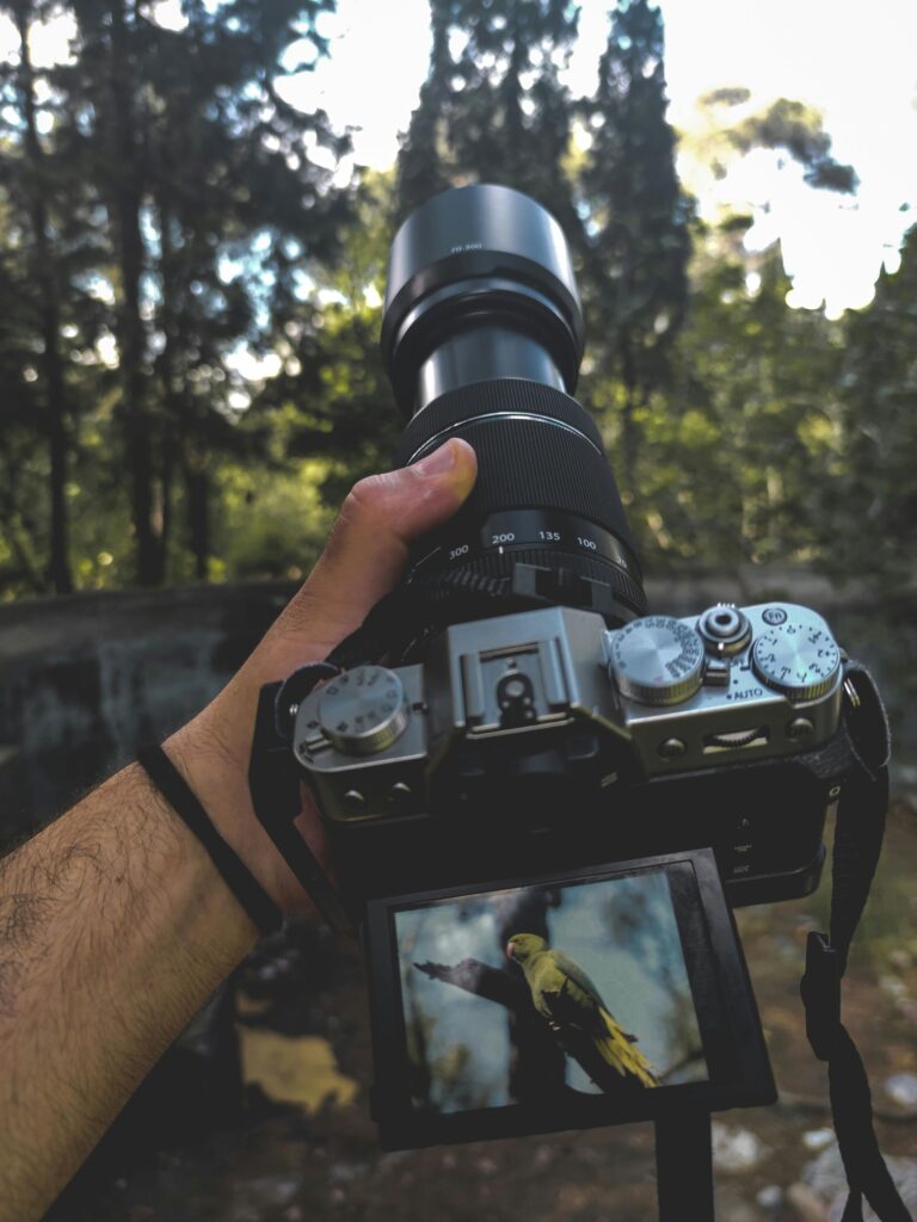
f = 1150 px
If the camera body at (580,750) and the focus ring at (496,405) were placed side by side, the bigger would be the camera body.
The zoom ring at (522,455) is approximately 6.9 centimetres in width.
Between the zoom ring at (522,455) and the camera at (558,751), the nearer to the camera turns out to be the camera.
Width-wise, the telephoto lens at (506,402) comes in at 6.0 centimetres.
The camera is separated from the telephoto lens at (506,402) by 37.7 centimetres.
